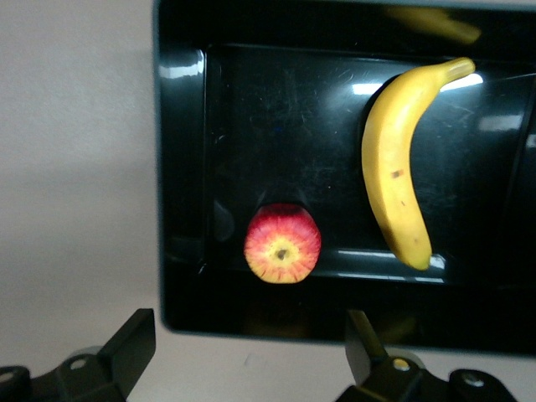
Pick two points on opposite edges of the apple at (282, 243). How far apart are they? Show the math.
True size ≈ 6.3 cm
Edges: (244, 243), (321, 243)
Apparent size = 321 - 244 = 77 px
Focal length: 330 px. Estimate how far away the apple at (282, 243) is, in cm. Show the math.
Depth = focal length · true size / apparent size = 330 · 6.3 / 77 = 27.0 cm
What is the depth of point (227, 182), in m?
0.323
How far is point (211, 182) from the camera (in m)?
0.324
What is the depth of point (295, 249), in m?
0.266
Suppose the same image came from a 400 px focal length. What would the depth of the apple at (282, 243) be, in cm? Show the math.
Depth = focal length · true size / apparent size = 400 · 6.3 / 77 = 32.7 cm
